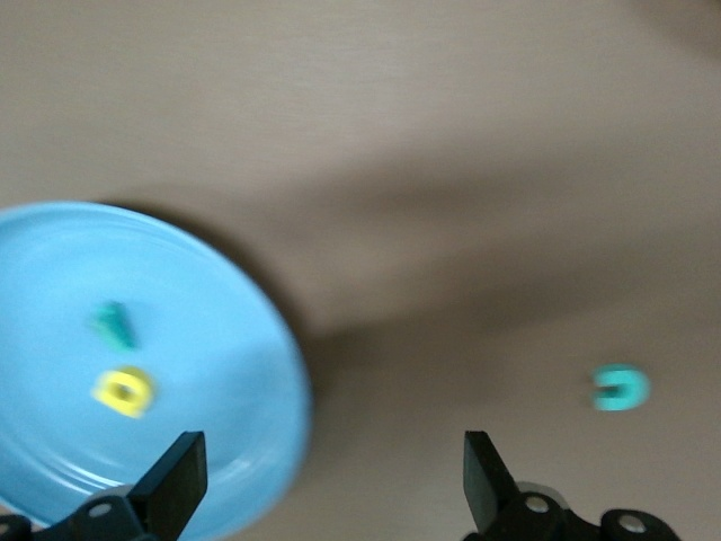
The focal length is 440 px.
The blue plate at (219,354): nearer than 6cm to the end effector's fingertips? Answer yes or no. -> No
